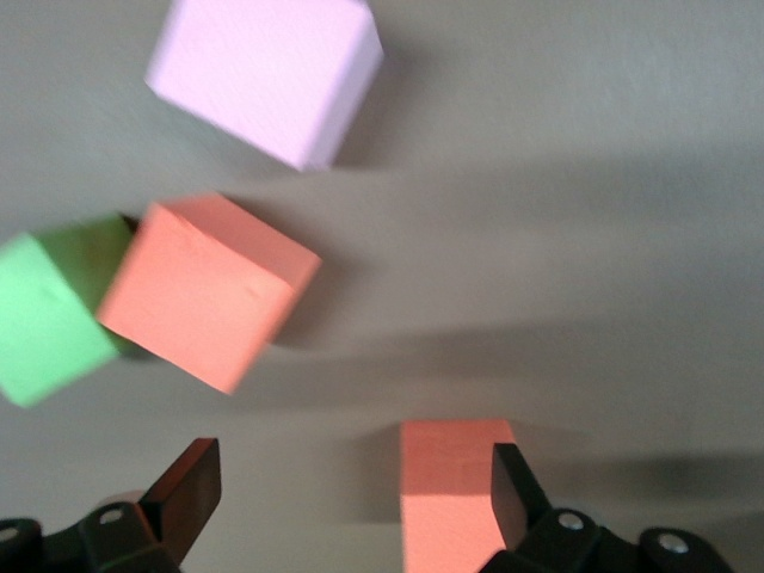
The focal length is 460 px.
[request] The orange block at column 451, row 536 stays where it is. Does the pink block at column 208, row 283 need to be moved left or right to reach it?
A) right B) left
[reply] A)
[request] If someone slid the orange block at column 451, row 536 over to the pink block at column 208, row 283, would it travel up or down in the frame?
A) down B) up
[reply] B)
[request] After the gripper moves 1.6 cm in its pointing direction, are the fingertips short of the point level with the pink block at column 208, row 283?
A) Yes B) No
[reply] A)
